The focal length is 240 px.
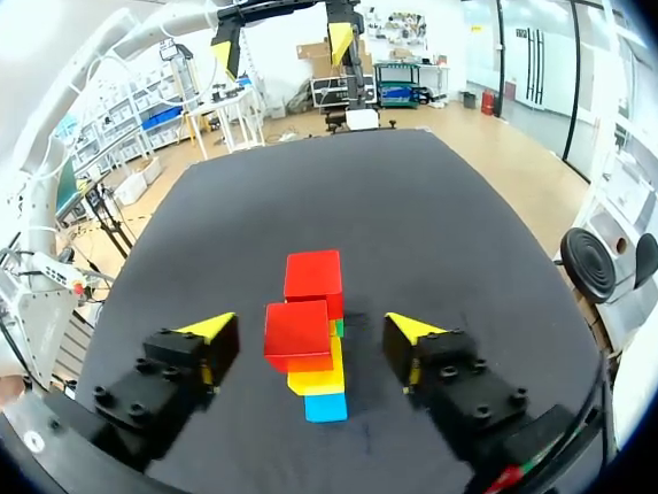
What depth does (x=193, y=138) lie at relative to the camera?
130.19 inches

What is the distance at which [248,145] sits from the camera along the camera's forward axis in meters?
2.65

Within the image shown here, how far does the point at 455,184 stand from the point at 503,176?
200.6 cm

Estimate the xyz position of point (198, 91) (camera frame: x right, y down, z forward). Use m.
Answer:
(-2.262, -2.672, 3.115)

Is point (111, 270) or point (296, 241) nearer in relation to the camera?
point (296, 241)

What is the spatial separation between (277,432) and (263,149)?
0.59 meters

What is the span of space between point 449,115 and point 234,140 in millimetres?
3175

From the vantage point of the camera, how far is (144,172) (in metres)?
2.27

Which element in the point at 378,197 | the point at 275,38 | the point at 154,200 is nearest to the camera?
the point at 378,197

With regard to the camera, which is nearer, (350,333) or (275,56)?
(350,333)

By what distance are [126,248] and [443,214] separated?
2.15 meters

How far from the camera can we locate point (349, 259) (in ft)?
0.96

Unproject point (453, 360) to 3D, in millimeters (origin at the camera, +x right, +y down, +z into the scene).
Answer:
(42, 39, 68)

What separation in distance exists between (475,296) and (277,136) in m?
3.15

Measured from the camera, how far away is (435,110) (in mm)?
3153

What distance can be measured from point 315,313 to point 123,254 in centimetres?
174.2

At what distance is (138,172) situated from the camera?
224.8 centimetres

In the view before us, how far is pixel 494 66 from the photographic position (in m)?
2.54

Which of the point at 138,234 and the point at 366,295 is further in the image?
the point at 138,234

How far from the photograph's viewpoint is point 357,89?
202.3 cm

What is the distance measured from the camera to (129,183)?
207.2 cm

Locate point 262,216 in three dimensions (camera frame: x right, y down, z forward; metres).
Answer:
(-0.104, -0.047, 0.369)

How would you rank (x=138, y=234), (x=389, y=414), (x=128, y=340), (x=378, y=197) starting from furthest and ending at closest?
(x=138, y=234), (x=378, y=197), (x=128, y=340), (x=389, y=414)
